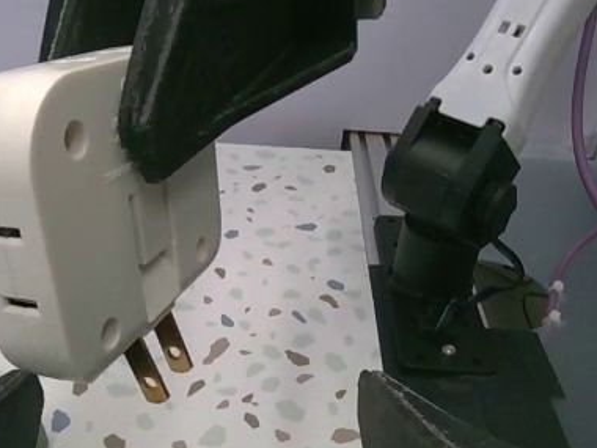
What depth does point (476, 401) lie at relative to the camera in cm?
42.6

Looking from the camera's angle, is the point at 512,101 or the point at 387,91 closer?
the point at 512,101

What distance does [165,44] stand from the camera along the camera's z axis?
0.109 meters

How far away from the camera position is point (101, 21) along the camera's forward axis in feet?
0.414

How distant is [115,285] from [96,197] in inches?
0.68

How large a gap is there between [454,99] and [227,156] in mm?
328

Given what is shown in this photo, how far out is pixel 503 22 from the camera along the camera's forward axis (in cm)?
43.5

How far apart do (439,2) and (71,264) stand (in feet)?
2.204

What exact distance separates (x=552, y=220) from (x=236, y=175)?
1.064 ft

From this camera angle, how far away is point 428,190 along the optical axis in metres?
0.434

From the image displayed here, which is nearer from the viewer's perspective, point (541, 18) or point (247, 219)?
point (541, 18)

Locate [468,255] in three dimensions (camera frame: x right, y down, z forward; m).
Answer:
(0.127, 0.025, 0.475)

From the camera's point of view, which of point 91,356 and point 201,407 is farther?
point 201,407

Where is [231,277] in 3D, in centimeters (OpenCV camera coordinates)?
(-5.8, 4.6, 52.3)

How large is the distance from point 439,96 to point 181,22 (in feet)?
1.164

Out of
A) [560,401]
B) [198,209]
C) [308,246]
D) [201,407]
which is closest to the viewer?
[198,209]

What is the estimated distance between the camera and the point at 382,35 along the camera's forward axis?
0.712 m

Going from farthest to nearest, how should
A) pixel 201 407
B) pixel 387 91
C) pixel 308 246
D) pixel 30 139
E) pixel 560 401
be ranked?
pixel 387 91
pixel 308 246
pixel 560 401
pixel 201 407
pixel 30 139

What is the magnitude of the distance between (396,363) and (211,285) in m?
0.166

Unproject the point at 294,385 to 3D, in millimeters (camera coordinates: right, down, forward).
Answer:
(-3, 114, 427)

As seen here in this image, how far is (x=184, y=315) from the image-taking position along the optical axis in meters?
0.476

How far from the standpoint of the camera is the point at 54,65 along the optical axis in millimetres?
101

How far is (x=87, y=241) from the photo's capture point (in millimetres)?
100
